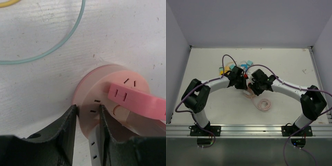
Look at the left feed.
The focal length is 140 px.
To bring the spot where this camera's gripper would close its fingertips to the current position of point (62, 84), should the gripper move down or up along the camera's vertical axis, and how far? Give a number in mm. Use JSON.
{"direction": "up", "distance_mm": 23}

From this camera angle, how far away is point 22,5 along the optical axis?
0.393 feet

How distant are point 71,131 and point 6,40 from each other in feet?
0.317

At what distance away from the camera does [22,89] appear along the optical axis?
0.144 metres

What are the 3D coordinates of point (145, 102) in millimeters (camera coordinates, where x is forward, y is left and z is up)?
(96, -46, -15)

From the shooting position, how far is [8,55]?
0.129 m

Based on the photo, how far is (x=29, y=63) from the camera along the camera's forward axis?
0.449 feet

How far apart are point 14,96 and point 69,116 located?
0.070 m

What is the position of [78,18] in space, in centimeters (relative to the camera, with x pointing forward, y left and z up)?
(13.6, 0.5, 6.5)

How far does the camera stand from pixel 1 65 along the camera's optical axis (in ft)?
0.427

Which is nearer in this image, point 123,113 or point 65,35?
point 65,35

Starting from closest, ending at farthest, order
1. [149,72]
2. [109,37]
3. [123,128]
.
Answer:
1. [123,128]
2. [109,37]
3. [149,72]

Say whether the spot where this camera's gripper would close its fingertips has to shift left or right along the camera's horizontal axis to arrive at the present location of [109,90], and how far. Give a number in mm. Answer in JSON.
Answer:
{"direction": "right", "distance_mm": 22}

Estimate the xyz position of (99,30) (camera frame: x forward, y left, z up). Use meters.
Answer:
(0.147, -0.018, 0.057)

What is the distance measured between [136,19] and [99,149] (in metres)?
0.149

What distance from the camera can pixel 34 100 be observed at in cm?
15.1

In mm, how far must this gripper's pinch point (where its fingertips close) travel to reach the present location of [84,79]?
32

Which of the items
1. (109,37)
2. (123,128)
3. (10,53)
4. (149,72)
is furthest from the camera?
(149,72)

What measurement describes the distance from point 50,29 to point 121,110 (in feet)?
0.380

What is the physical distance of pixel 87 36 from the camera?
14.5 cm

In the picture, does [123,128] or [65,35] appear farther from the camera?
[65,35]

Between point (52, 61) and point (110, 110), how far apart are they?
8.4 centimetres

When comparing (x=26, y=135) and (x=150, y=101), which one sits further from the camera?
(x=26, y=135)

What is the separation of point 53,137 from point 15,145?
0.034m

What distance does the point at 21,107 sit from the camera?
15.0 cm

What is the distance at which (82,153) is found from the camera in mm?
203

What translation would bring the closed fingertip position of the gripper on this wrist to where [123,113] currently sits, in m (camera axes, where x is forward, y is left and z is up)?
(0.013, -0.044, -0.012)
